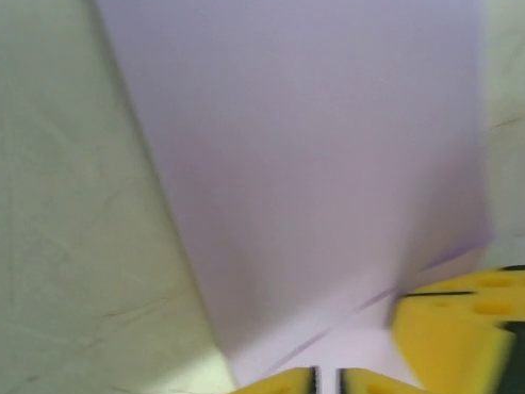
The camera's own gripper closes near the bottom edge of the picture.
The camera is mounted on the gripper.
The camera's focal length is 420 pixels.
Give the depth of the lavender paper sheet at 307,107 relative to the camera.
A: 4 inches
B: 2 inches
C: 7 inches
Answer:
A
Sideways and up-down adjustment to point the claw at the lavender paper sheet at 307,107?
A: 0 inches to the left, 2 inches up
B: 0 inches to the left, 2 inches down
Answer:
A
